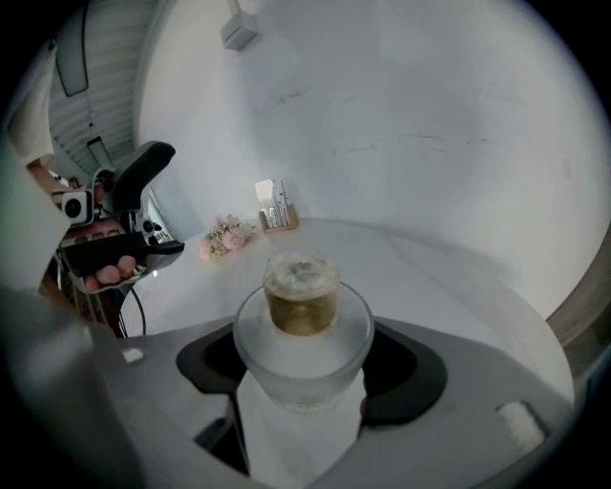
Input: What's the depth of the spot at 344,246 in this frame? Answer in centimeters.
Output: 27.3 cm
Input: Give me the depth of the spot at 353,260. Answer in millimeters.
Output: 235 mm
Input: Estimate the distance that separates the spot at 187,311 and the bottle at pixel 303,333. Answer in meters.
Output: 0.281 m
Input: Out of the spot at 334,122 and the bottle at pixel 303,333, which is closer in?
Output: The bottle at pixel 303,333
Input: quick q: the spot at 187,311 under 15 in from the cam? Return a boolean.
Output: True
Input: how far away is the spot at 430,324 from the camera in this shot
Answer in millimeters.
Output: 116 mm
